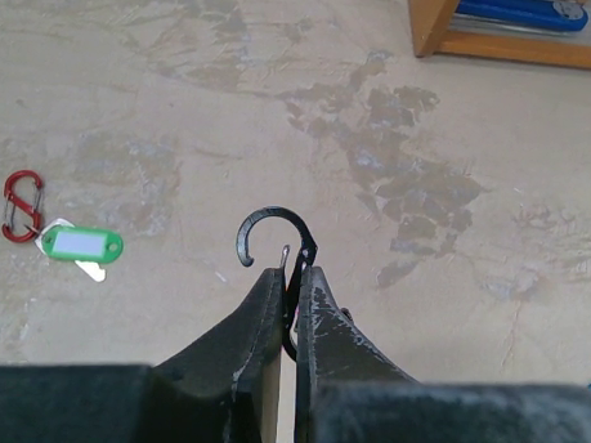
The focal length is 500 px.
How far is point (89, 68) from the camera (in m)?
0.380
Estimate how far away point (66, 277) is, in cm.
31.6
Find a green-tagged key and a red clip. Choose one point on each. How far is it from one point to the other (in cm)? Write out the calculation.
Green-tagged key: at (65, 242), depth ≈ 32.0 cm
Red clip: at (13, 202), depth ≈ 32.8 cm
Difference in the image plane ≈ 4.6 cm
Depth difference = 32.8 − 32.0 = 0.8 cm
Total distance = √(difference in the image plane² + depth difference²) = √(4.6² + 0.8²) = 4.7 cm
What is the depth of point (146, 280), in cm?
32.2
